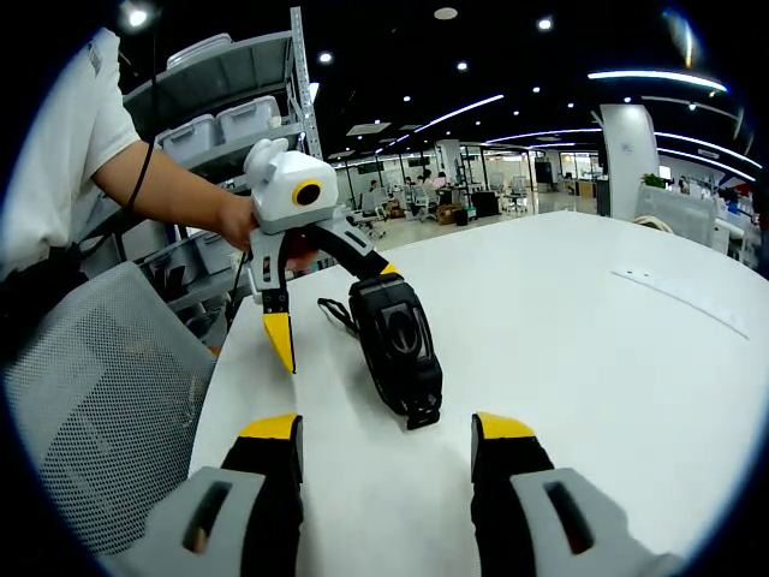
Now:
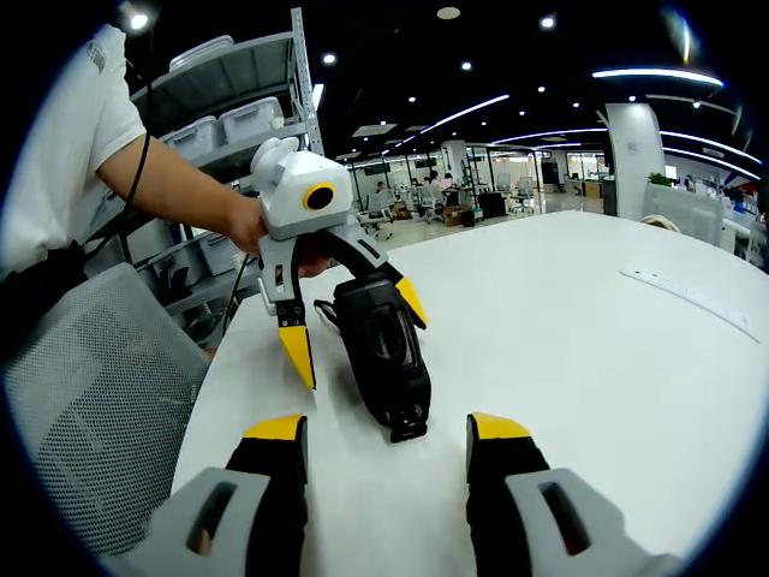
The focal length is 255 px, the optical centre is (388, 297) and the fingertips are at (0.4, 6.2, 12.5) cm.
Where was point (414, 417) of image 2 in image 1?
[428, 406]
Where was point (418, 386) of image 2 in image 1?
[431, 377]
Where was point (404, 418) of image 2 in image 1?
[418, 407]
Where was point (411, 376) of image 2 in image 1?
[425, 368]
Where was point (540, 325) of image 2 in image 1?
[536, 321]
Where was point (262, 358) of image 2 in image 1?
[269, 356]
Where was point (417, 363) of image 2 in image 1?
[430, 356]
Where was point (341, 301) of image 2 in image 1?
[358, 299]
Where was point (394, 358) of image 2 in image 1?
[410, 352]
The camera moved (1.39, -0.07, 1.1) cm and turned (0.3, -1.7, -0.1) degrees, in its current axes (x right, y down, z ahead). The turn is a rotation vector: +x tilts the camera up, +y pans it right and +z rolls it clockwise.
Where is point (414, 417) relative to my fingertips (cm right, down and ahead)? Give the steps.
Same point in image 1: (428, 406)
Lens distortion: small
With the camera's turn undone = (428, 406) rotated by (-0.3, 1.7, 0.1) degrees = (436, 408)
Disparity in x = 436 − 414 = 22 px
Pixels from centre = 436 − 388 = 48 px
Depth = (focal length × move right − pixels from centre × move ahead) ÷ disparity = (255 × 1.39 − 48 × 1.1) ÷ 22 = (354.45 − 52.8) ÷ 22 = 301.65 ÷ 22 = 13.7 cm
Right of the camera ≈ 1.6 cm
Down from the camera ≈ 7.1 cm
Offset = (right, down, depth) − fingertips = (1.6, 7.1, 13.7) − (0.4, 6.2, 12.5) = (1.2, 0.9, 1.2) cm
Between the fingers? maybe
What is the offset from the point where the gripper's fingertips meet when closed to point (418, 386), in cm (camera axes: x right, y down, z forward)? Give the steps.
Same point in image 1: (431, 377)
Lens distortion: small
With the camera's turn undone = (431, 377) rotated by (-0.3, 1.7, 0.1) degrees = (439, 379)
Disparity in x = 439 − 418 = 21 px
Pixels from centre = 439 − 388 = 51 px
Depth = (focal length × move right − pixels from centre × move ahead) ÷ disparity = (255 × 1.39 − 51 × 1.1) ÷ 21 = (354.45 − 56.1) ÷ 21 = 298.35 ÷ 21 = 14.2 cm
Right of the camera ≈ 1.8 cm
Down from the camera ≈ 5.2 cm
Offset = (right, down, depth) − fingertips = (1.8, 5.2, 14.2) − (0.4, 6.2, 12.5) = (1.4, -1.0, 1.7) cm
Between the fingers? no
